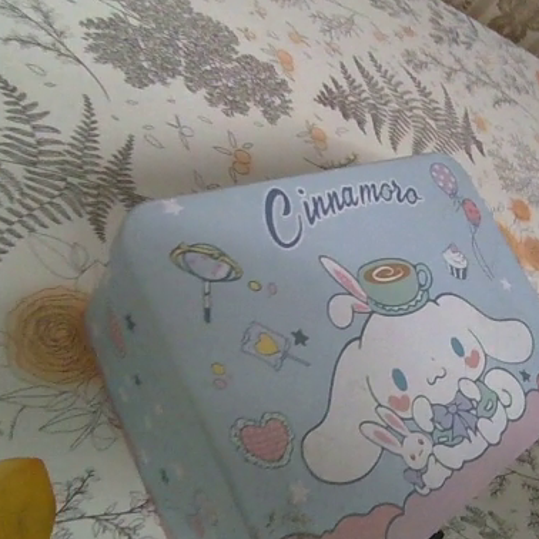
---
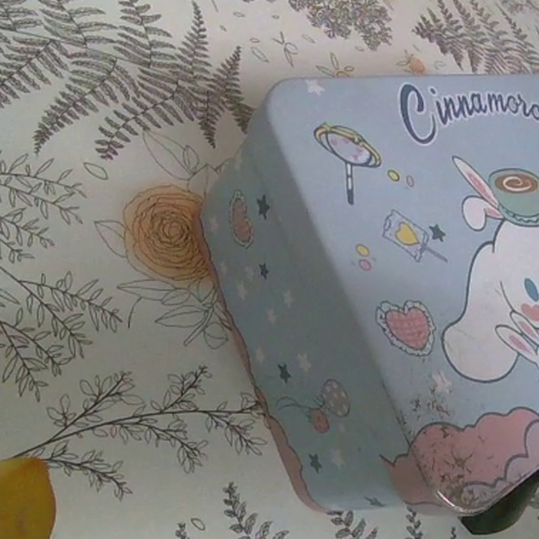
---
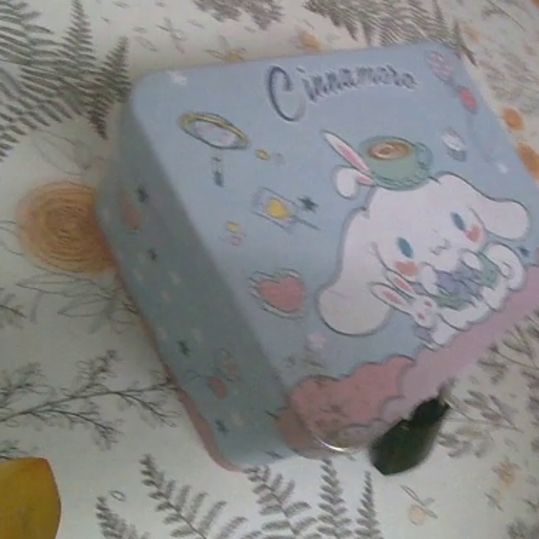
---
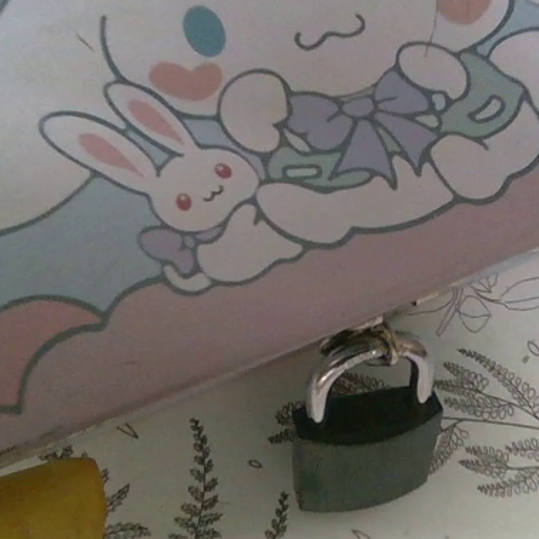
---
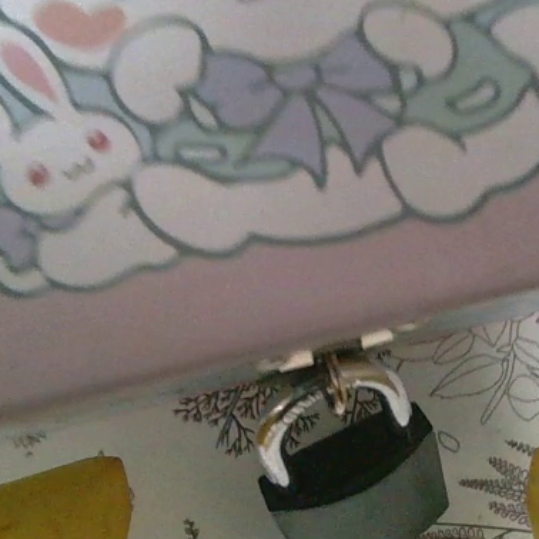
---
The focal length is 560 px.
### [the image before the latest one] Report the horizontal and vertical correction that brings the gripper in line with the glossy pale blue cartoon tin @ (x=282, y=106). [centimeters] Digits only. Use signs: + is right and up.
(-0.7, 6.0)

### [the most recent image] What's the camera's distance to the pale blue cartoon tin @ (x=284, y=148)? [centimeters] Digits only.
5.7

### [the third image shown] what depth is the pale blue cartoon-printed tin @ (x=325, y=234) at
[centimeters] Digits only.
18.2

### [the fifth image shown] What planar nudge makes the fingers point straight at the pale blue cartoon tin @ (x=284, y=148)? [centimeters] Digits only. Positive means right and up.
(-0.5, 5.9)

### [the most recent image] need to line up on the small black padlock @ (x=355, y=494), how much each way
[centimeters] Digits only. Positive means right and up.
(0.5, -0.7)

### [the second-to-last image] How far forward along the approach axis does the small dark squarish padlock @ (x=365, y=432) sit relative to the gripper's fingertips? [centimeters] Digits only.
1.9

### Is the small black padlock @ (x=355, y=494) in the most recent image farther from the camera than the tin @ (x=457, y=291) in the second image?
No

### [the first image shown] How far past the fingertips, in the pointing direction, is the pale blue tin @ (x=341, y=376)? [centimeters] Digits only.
7.8

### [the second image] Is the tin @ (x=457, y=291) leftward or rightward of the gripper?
right

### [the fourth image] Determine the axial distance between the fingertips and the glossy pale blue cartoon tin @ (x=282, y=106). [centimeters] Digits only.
1.0

